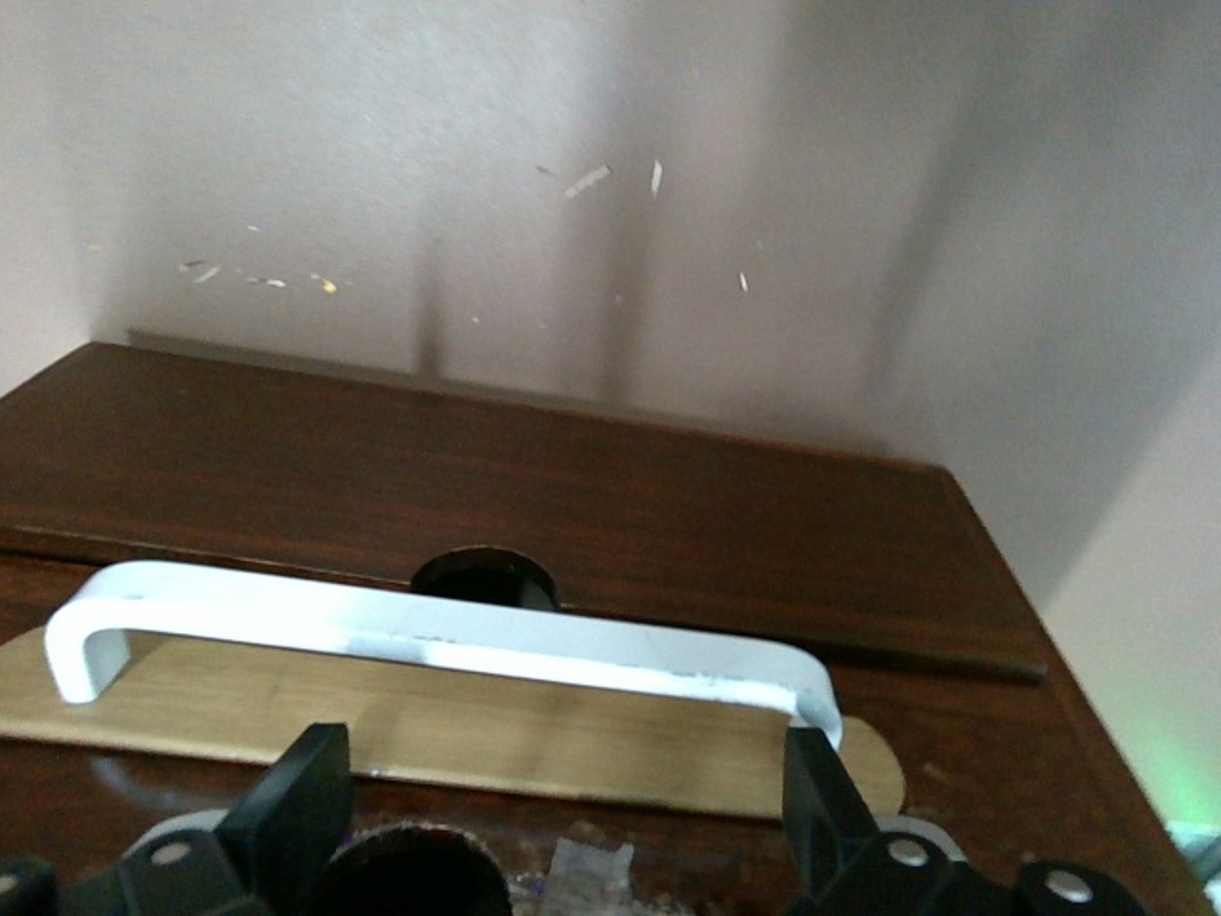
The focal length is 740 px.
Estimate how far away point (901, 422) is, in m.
0.294
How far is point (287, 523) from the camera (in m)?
0.208
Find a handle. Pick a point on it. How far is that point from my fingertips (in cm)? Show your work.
Where the fingertips would meet: at (570, 745), depth ≈ 16.4 cm
Handle: at (155, 596), depth ≈ 14.4 cm
Ahead = object depth − fingertip depth = 14.4 − 16.4 = -2.0 cm
Right of the fingertips ≈ -8.0 cm
Down from the fingertips ≈ -3.7 cm
Distance = √(ahead² + right² + down²) = √((-2.0)² + (-8.0)² + (-3.7)²) = 9.0 cm
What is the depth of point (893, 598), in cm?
22.3
